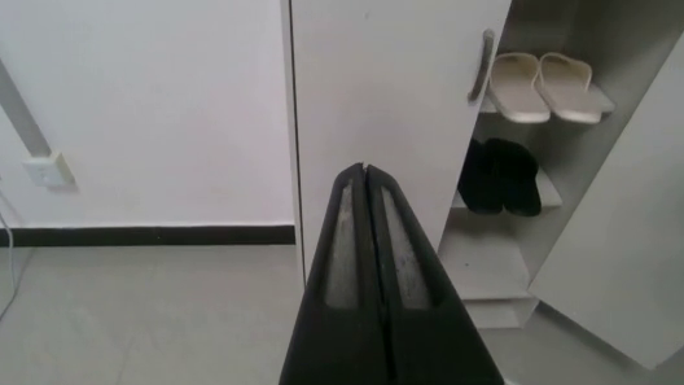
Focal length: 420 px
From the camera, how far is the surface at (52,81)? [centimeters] 89.9
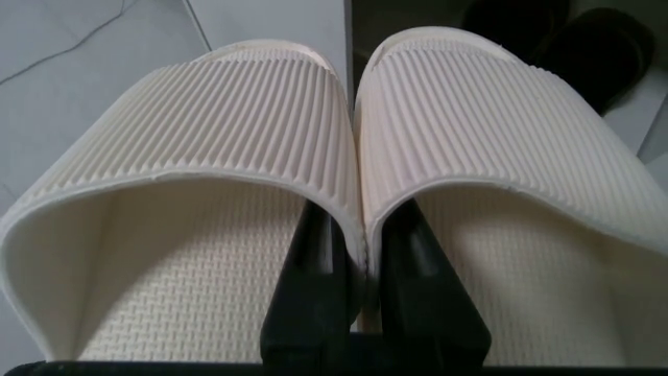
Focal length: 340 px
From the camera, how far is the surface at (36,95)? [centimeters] 103.5
